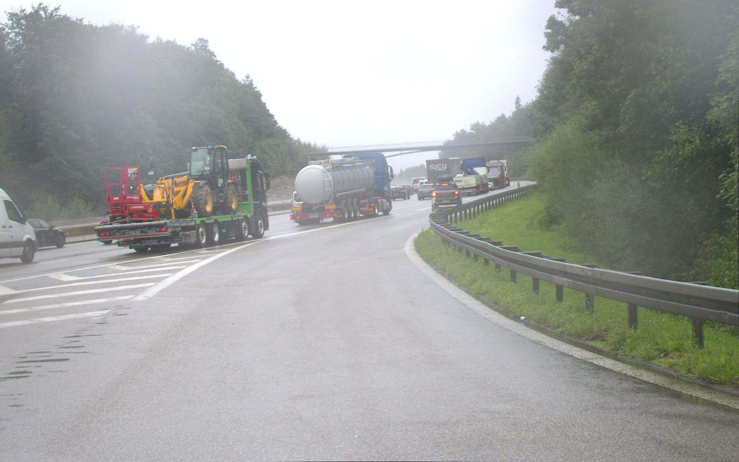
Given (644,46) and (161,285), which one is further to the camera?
(644,46)

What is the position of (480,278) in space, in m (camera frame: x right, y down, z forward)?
(2.02, 0.92, 23.55)

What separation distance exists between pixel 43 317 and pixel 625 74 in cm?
1615

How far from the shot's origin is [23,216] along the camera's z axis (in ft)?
138

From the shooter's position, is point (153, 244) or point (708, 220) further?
point (153, 244)

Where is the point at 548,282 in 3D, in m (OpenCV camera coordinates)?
(2.82, 0.86, 20.48)

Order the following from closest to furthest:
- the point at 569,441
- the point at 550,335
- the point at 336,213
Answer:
the point at 569,441 < the point at 550,335 < the point at 336,213

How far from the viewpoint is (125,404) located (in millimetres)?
10436

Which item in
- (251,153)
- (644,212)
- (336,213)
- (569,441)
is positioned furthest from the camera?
(336,213)

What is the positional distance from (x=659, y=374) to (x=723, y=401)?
178 centimetres

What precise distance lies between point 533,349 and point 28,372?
16.8ft

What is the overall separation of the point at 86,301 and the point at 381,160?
55.8 m

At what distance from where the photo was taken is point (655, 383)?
36.0 ft

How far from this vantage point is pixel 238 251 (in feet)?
126

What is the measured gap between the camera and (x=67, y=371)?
42.0 ft

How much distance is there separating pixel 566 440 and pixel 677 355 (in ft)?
13.5

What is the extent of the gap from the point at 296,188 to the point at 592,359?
53.7 metres

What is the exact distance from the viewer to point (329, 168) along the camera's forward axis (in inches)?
2600

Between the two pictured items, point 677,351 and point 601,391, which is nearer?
point 601,391

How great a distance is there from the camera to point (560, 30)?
128 ft

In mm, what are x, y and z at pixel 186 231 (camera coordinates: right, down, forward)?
(-6144, 184, 44961)

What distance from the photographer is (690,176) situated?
26.5 meters

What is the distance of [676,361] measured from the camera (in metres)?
12.0
